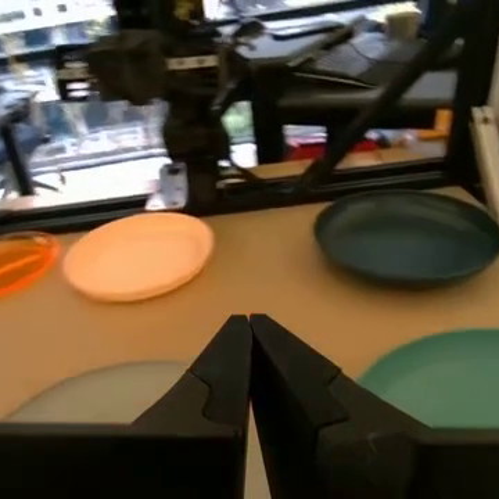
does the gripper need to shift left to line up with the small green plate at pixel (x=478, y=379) No
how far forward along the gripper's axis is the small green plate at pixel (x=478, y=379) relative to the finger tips Roughly 19.2 centimetres
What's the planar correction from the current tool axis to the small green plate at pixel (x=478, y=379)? Right by 20.0 centimetres, down by 15.0 centimetres
